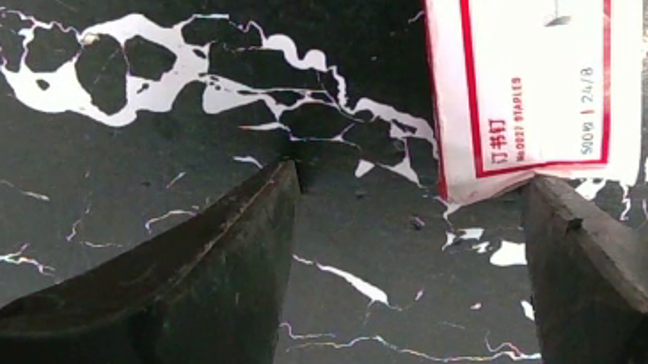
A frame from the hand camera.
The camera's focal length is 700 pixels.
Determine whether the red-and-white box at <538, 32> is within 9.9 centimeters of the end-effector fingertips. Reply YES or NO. YES
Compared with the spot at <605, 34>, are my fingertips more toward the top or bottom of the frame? bottom
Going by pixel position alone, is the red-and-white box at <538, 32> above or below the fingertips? above
